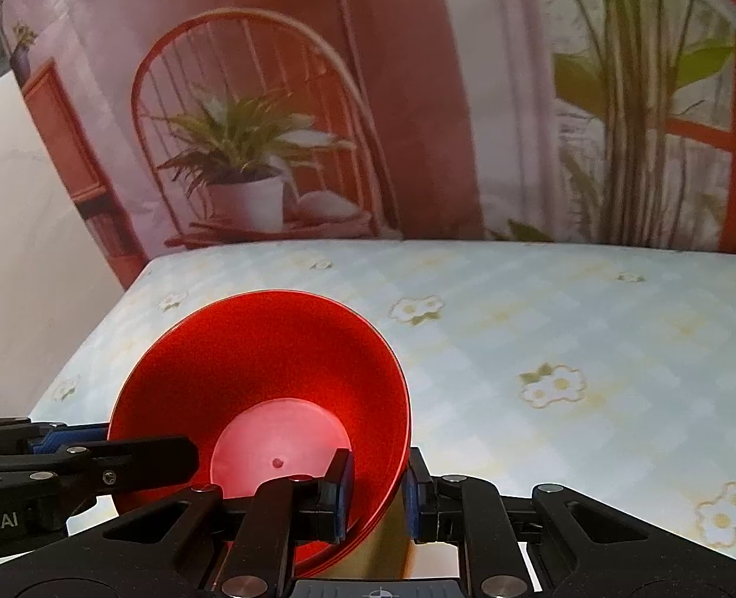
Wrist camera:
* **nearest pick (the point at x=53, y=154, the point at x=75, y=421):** the point at x=75, y=421
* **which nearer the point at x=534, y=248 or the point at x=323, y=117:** the point at x=534, y=248
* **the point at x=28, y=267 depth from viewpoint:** 85.8 centimeters
